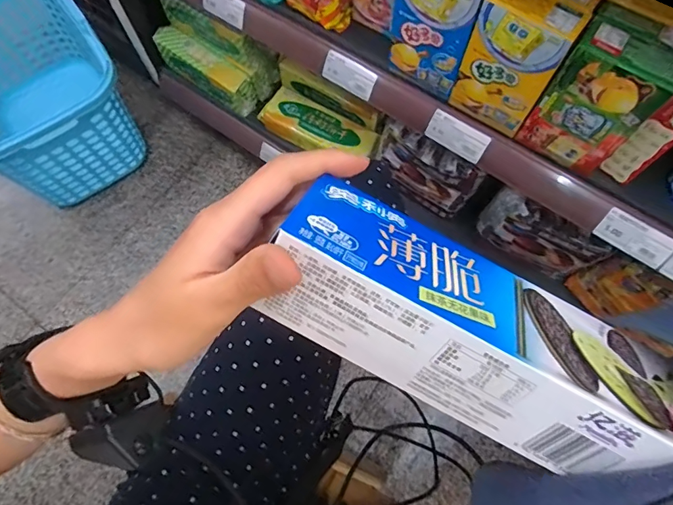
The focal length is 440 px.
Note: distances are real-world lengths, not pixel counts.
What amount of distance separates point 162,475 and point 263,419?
3.88 inches

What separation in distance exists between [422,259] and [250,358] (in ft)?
0.82

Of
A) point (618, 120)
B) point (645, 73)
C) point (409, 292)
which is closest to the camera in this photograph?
point (409, 292)

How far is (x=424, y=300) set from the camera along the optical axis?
0.17 meters

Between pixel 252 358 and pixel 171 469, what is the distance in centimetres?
11.8

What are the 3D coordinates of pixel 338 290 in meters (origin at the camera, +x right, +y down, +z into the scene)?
(0.001, 0.015, 0.175)

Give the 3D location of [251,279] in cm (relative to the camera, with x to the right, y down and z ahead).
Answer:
(-3.2, 1.0, 16.4)

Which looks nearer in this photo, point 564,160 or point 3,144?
point 564,160

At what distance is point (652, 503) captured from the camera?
0.18m

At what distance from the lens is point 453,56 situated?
0.47 m

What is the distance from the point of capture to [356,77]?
572 millimetres

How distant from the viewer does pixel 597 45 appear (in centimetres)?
37.7

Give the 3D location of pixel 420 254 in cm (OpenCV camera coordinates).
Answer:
(3.6, 0.1, 19.0)

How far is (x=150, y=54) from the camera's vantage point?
86.8 cm

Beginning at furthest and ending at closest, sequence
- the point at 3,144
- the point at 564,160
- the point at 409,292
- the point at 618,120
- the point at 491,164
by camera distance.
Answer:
the point at 3,144, the point at 491,164, the point at 564,160, the point at 618,120, the point at 409,292

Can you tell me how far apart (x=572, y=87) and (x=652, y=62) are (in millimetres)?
63

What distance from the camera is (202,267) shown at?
0.18 meters

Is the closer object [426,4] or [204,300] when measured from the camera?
[204,300]

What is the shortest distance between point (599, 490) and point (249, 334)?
282mm

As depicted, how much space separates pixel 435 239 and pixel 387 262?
0.04 metres

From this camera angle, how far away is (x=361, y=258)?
172mm

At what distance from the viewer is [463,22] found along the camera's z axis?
0.43 m

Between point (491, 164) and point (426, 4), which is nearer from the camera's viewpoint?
point (426, 4)
